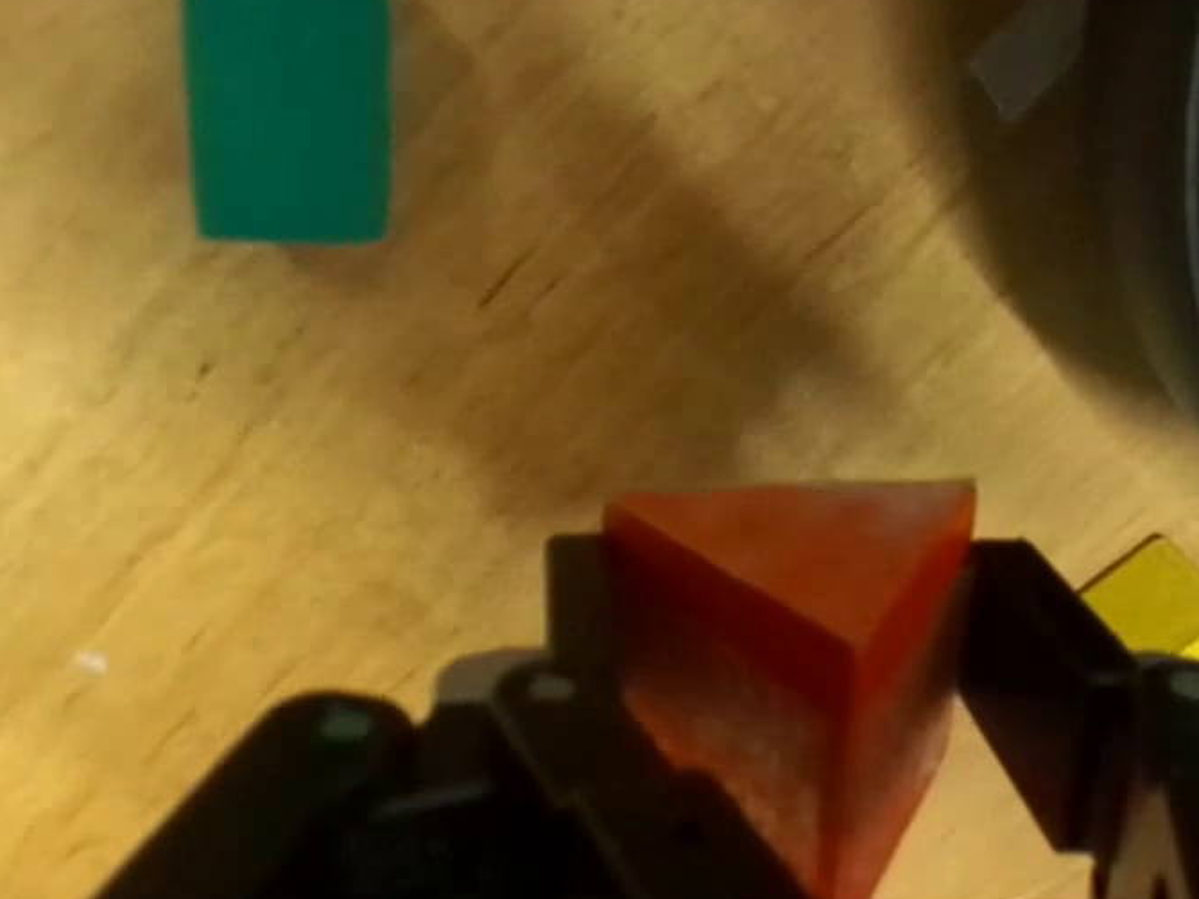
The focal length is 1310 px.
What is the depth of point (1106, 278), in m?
0.222
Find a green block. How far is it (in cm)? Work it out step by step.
Location: (285, 20)
Edges: (188, 101), (389, 98)
Apparent size = sqrt((389 - 188)**2 + (101 - 98)**2) = 201 px
True size ~ 2.4 cm
Depth = focal length * true size / apparent size = 1310 * 2.4 / 201 = 15.6 cm
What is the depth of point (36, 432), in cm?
20.3
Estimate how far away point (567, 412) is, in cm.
21.6
